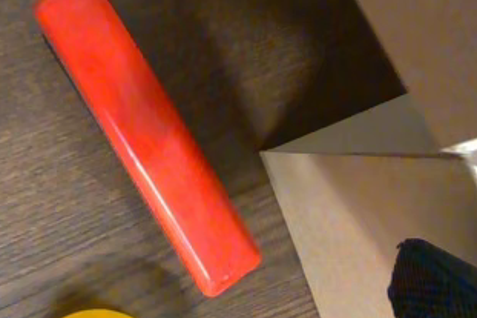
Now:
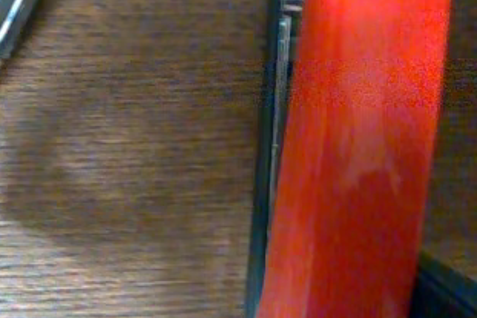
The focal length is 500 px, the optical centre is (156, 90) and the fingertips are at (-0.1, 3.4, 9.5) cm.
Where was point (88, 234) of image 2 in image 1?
[5, 205]
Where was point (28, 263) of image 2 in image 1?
out of view
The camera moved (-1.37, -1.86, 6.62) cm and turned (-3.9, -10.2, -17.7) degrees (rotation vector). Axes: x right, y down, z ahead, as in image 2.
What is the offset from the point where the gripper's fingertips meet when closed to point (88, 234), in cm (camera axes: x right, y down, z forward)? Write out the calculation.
Match in image 1: (5, 205)
Lens distortion: small
With the camera's turn undone = (5, 205) rotated by (3.9, 10.2, 17.7) degrees = (77, 131)
Disparity in y = 131 − 234 = -103 px
Pixels from centre = 131 − 90 = 41 px
Depth = (focal length × move down − pixels from centre × move ahead) ÷ disparity = (500 × (-1.86) − 41 × 6.62) ÷ (-103) = (-930 − 271.42) ÷ (-103) = -1201.42 ÷ (-103) = 11.7 cm
Right of the camera = (x − centre x) × depth ÷ focal length = (88 − 156) × 11.7 ÷ 500 = -1.6 cm
Down from the camera = (y − centre y) × depth ÷ focal length = (234 − 90) × 11.7 ÷ 500 = 3.4 cm
From the fingertips = (right, down, depth) − fingertips = (-1.6, 3.4, 11.7) − (-0.1, 3.4, 9.5) = (-1.5, 0.0, 2.2) cm
Between the fingers? no
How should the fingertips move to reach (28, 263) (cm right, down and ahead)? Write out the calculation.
Match in image 1: out of view, so can't triangulate
Depth by eye ≈ 11.7 cm
Right of the camera = (x − centre x) × depth ÷ focal length = (28 − 156) × 11.7 ÷ 500 = -3.0 cm
Down from the camera = (y − centre y) × depth ÷ focal length = (263 − 90) × 11.7 ÷ 500 = 4.0 cm
From the fingertips = (right, down, depth) − fingertips = (-3.0, 4.0, 11.7) − (-0.1, 3.4, 9.5) = (-2.9, 0.6, 2.2) cm
Between the fingers? no
